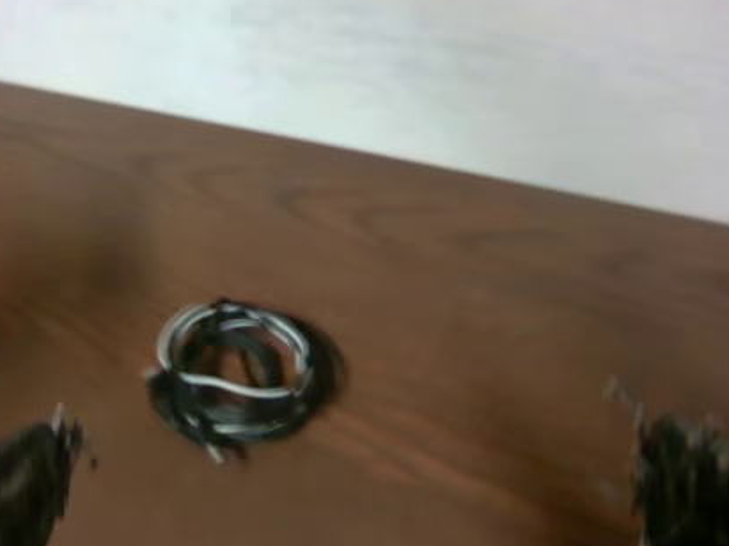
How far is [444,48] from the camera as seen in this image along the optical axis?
21.53 inches

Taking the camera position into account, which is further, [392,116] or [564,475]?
[392,116]

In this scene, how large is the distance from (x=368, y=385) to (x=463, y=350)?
8.4cm

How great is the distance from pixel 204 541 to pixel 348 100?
453 millimetres

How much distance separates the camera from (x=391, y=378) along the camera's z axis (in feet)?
1.492

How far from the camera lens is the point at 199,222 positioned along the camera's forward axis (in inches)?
23.35

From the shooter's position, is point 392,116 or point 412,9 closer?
point 412,9

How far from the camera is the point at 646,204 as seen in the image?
1.906 ft

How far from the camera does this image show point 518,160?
602 millimetres

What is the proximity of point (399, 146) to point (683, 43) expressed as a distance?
0.929 ft

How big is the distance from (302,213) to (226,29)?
22.7 cm

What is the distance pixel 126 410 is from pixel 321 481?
168 mm

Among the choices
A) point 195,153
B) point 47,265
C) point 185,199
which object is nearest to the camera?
point 47,265

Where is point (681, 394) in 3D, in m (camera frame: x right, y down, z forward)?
(0.234, 0.090, 0.435)

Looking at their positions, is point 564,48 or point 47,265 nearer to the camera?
point 564,48

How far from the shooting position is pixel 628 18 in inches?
18.60

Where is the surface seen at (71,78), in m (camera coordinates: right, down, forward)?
(-0.407, -0.270, 0.775)

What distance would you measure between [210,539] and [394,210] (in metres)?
0.349

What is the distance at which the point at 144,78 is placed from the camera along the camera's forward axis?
0.721 m

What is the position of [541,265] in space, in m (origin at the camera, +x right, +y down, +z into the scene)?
(0.160, -0.007, 0.530)

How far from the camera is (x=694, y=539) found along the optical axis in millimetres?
84

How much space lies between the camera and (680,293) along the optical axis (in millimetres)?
501

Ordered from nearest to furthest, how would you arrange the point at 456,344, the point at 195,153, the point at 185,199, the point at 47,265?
the point at 456,344
the point at 47,265
the point at 185,199
the point at 195,153
